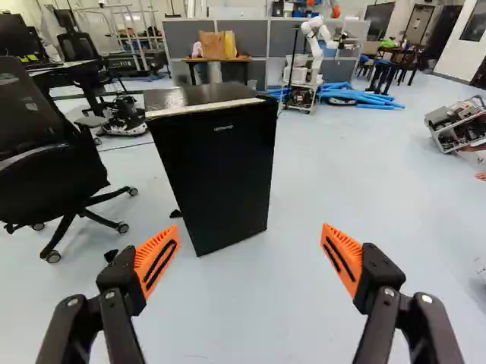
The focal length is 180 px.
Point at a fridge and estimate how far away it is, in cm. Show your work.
Location: (216, 162)
Edge pixels: (166, 173), (272, 163)
Span in the image = sqrt((272 - 166)^2 + (173 - 163)^2) = 106 px
Real span ≈ 44.0 cm
Depth = focal length * real span / span in the image = 180 * 44.0 / 106 = 74.7 cm
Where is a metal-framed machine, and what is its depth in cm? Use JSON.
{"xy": [456, 122], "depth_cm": 176.9}
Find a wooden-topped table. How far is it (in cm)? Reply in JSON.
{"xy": [228, 60], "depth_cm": 253.0}
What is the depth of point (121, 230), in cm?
114.2
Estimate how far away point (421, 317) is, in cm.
9.3
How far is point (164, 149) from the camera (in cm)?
58.6
